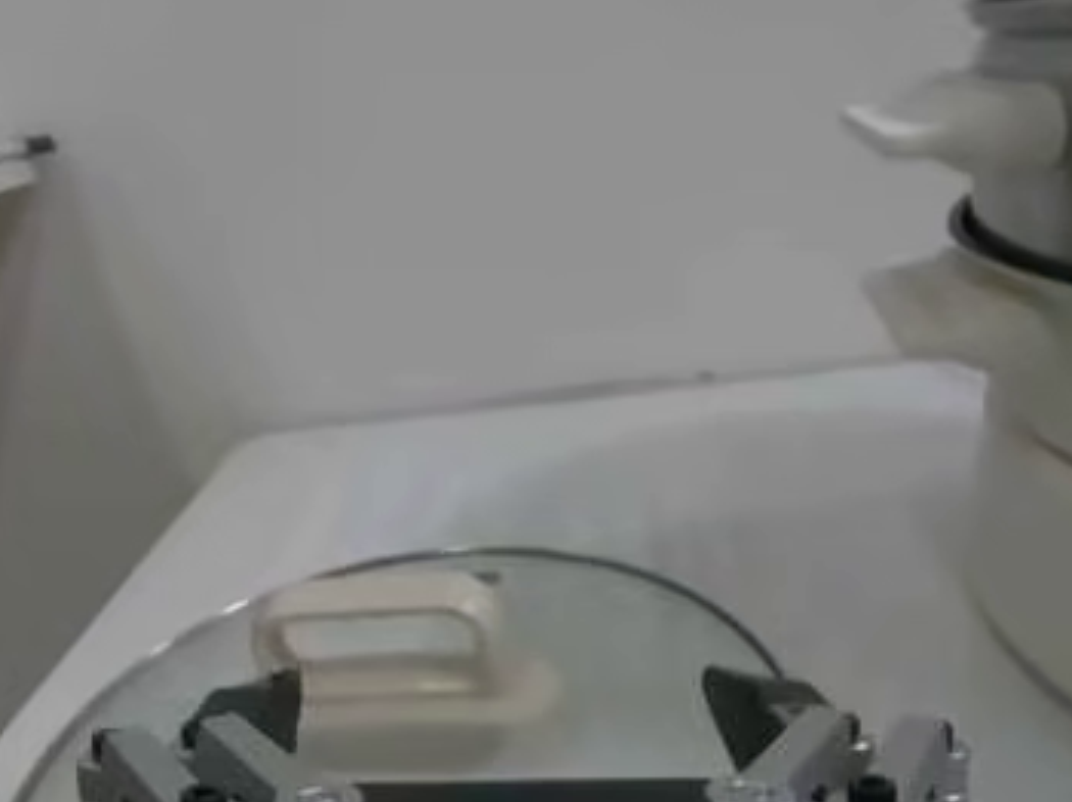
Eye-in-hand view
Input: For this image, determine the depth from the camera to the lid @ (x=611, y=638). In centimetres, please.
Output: 40.4 cm.
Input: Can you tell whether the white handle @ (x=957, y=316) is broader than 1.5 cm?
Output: Yes.
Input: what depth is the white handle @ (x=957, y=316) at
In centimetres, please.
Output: 30.5 cm.
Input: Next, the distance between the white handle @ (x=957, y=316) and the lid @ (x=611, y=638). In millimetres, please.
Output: 177 mm.
